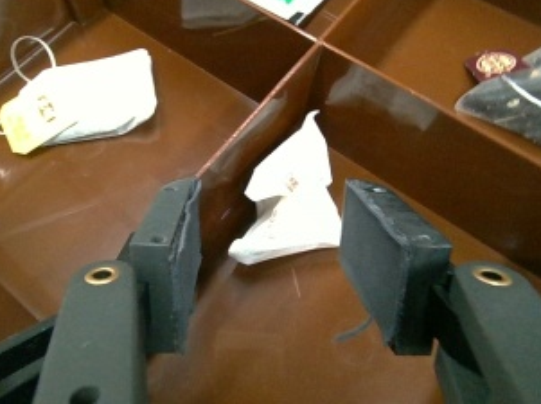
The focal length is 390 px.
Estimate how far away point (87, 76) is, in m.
0.169
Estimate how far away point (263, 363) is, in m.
0.131
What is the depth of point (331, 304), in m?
0.138
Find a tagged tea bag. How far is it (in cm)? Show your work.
Location: (87, 101)
Endpoints: (0, 111), (152, 81)
Apparent size = √((152 − 0)² + (111 − 81)²) = 155 px
Physical size ≈ 6.5 cm
Depth = focal length × physical size / apparent size = 390 × 6.5 / 155 = 16.4 cm
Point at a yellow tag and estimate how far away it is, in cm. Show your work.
Location: (31, 121)
Endpoints: (6, 134), (53, 105)
Apparent size = √((53 − 6)² + (134 − 105)²) = 55 px
Physical size ≈ 2.3 cm
Depth = focal length × physical size / apparent size = 390 × 2.3 / 55 = 16.3 cm
